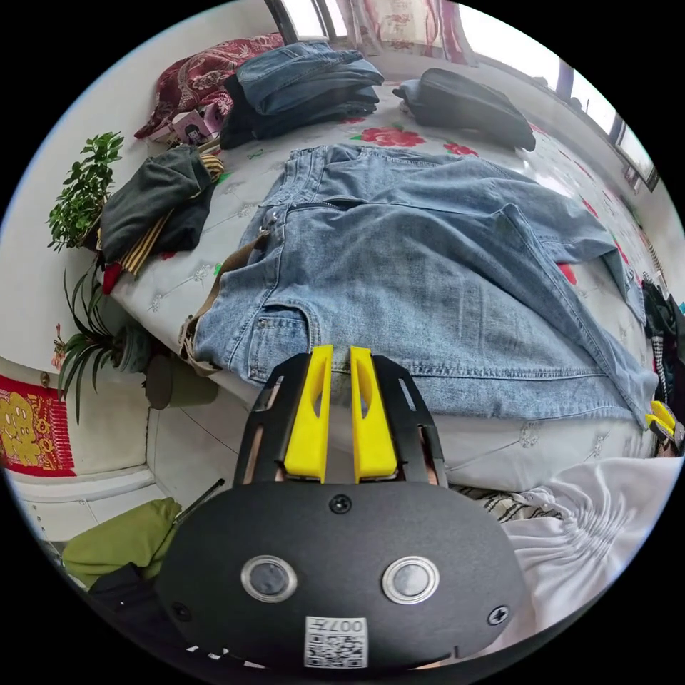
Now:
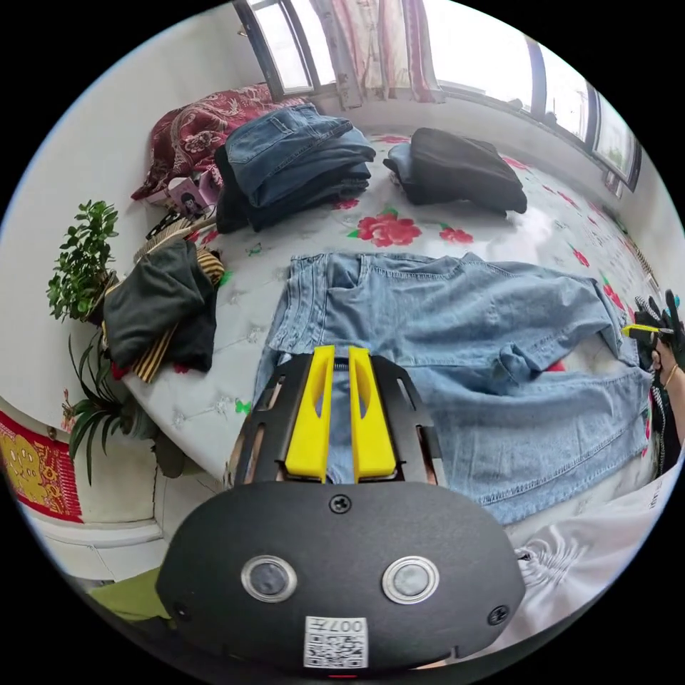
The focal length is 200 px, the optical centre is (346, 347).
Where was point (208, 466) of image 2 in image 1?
[176, 341]
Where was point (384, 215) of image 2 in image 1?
[389, 128]
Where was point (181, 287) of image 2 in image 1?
[180, 176]
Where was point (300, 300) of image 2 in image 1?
[296, 176]
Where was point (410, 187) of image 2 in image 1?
[417, 108]
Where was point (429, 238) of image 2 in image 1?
[432, 146]
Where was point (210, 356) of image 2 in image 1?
[198, 234]
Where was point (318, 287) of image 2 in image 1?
[316, 165]
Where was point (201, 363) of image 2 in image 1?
[188, 240]
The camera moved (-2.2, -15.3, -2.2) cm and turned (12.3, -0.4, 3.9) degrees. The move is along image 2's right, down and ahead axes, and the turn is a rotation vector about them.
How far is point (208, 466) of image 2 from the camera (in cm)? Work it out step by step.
In image 1: (176, 341)
Lens distortion: too large to triangulate
Depth ≈ 27.6 cm
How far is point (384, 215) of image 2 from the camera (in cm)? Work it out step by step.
In image 1: (389, 128)
Lens distortion: too large to triangulate
Depth ≈ 46.9 cm
